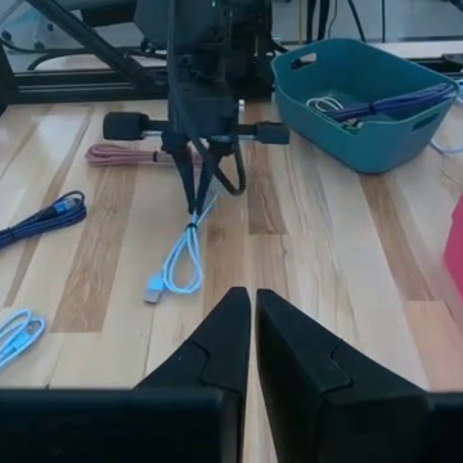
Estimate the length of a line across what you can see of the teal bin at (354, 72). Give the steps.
Real size ≈ 21.4 cm
Edge pixels: (272, 68), (431, 136)
Apparent size = √((431 − 272)² + (136 − 68)²) = 173 px
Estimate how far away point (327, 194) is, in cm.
47.5
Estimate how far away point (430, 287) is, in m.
0.382
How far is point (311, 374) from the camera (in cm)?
6.3
